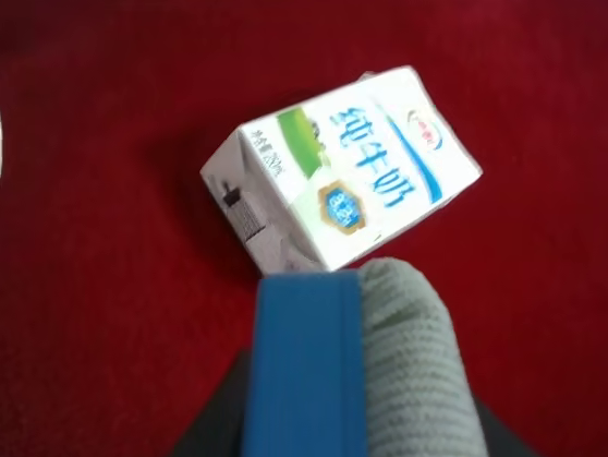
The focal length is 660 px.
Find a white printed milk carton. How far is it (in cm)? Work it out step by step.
Pixel: (317, 181)
Endpoints: (300, 104), (382, 242)
Apparent span = √((382 − 300)² + (242 − 104)²) = 161 px
Actual span ≈ 6.3 cm
Distance from the camera = focal length × actual span / apparent span = 660 × 6.3 / 161 = 25.8 cm
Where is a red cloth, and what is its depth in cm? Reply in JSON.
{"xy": [111, 281], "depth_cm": 23.9}
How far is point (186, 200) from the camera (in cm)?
26.7
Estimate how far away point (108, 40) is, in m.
0.28
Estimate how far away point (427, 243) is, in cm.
32.8
